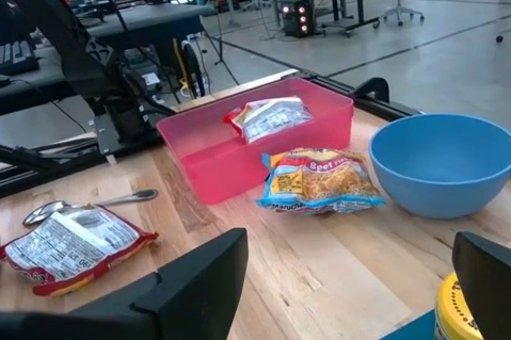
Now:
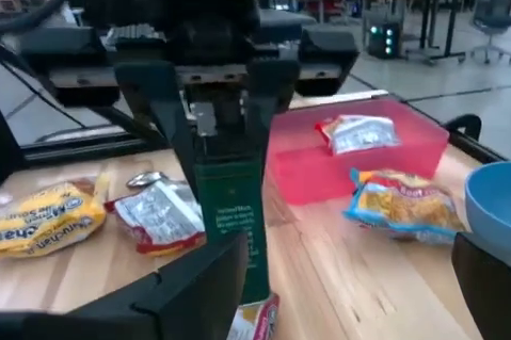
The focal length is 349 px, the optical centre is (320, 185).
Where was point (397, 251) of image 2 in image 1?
[319, 227]
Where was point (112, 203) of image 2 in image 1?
[2, 248]
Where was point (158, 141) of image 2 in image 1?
[54, 168]
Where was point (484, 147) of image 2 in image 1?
[393, 107]
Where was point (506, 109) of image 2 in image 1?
[425, 66]
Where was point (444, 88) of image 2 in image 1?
[366, 56]
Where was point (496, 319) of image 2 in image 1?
on the gripper
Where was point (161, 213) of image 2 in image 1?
[60, 247]
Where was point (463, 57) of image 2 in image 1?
[377, 22]
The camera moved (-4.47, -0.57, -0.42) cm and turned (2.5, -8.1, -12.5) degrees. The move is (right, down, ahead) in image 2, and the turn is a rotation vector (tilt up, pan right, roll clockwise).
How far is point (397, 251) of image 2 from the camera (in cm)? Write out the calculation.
In image 1: (319, 227)
Lens distortion: small
With the camera's turn undone = (319, 227) rotated by (-2.5, 8.1, 12.5) degrees = (357, 247)
Shift in x = 357 - 397 = -40 px
Pixels from centre = 357 - 320 = 37 px
Depth = (focal length * move right - pixels from centre * move ahead) / shift = (349 * (-4.47) - 37 * (-0.42)) / (-40) = (-1560.03 - (-15.54)) / (-40) = -1544.49 / (-40) = 38.6 cm
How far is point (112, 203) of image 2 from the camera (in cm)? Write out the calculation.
In image 1: (2, 248)
Lens distortion: small
With the camera's turn undone = (2, 248) rotated by (-2.5, 8.1, 12.5) degrees = (74, 198)
Shift in x = 74 - 112 = -38 px
Pixels from centre = 74 - 320 = -246 px
Depth = (focal length * move right - pixels from centre * move ahead) / shift = (349 * (-4.47) - (-246) * (-0.42)) / (-38) = (-1560.03 - 103.32) / (-38) = -1663.35 / (-38) = 43.8 cm
